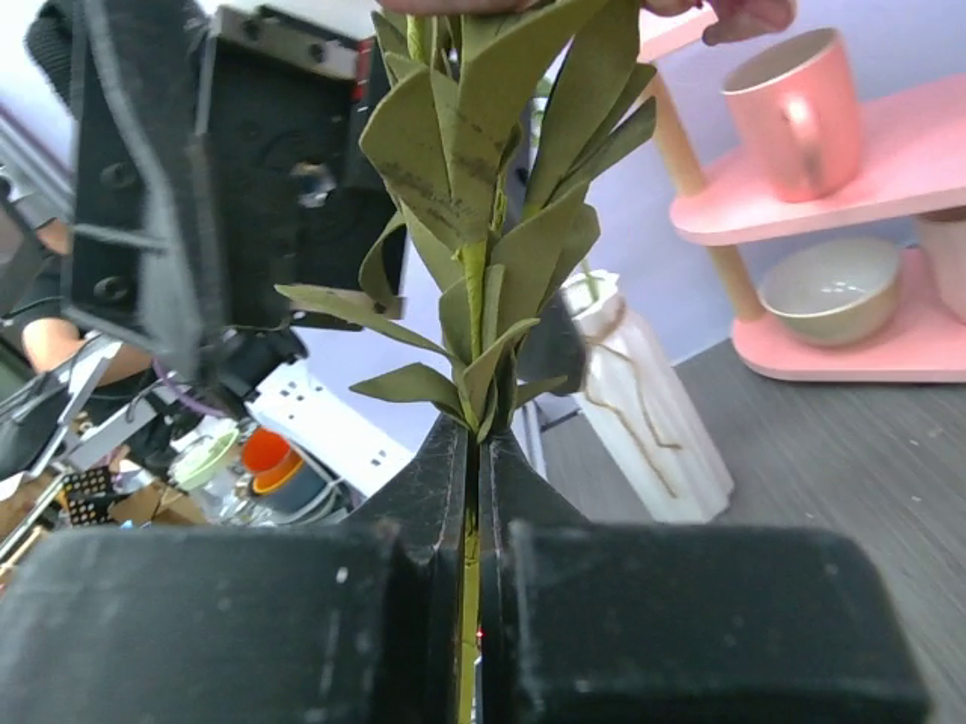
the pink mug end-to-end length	12.0cm.
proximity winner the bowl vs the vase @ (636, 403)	The vase.
